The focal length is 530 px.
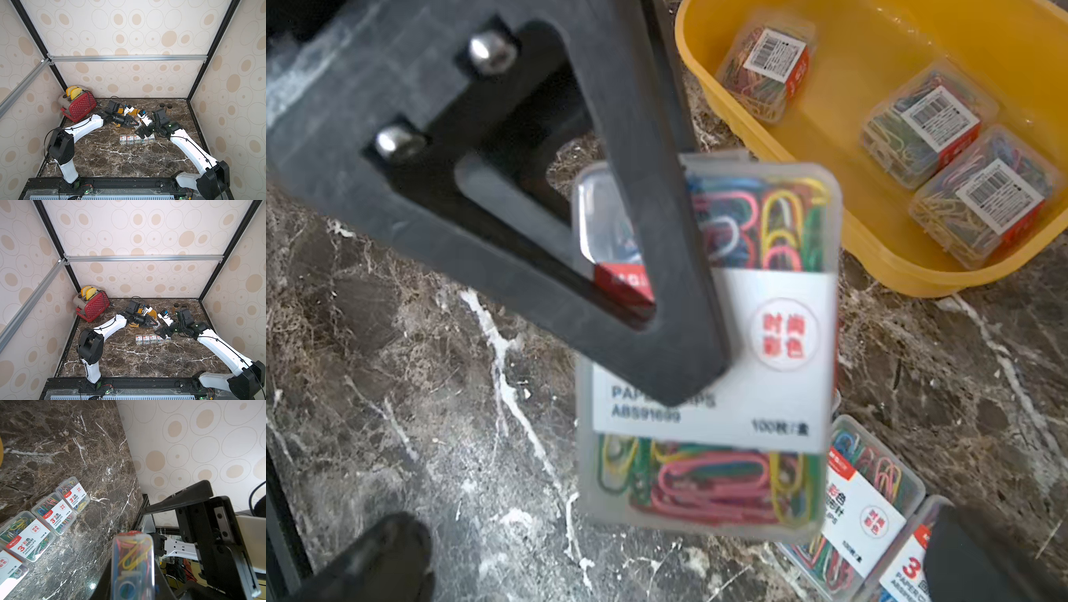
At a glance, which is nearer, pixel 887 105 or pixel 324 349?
pixel 887 105

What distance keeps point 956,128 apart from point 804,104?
96 millimetres

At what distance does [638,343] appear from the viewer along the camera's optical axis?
9.1 cm

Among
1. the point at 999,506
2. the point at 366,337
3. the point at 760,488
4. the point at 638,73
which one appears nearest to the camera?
the point at 638,73

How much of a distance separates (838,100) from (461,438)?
0.323m

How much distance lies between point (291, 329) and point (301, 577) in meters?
0.156

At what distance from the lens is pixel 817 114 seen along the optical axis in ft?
1.136

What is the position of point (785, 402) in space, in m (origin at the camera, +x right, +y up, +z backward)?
(0.021, -0.016, -0.094)

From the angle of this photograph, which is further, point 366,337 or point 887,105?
point 366,337

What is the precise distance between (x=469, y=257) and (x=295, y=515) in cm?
36.2

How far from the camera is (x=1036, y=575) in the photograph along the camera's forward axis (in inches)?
3.11

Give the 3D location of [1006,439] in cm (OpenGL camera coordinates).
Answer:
(17.7, -6.6, -28.1)

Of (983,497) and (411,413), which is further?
(411,413)

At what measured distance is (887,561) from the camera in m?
0.259

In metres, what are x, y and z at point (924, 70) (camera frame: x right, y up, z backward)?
(0.163, 0.136, -0.316)

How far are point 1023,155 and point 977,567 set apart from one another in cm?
28.0

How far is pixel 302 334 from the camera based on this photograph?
39.5cm

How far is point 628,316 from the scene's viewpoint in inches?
3.65

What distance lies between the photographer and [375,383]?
372mm

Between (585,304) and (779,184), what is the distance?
39 millimetres

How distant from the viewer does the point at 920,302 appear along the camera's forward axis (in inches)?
12.12

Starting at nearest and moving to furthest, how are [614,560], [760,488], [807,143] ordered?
1. [760,488]
2. [614,560]
3. [807,143]

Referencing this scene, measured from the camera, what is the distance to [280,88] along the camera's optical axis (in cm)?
8.3
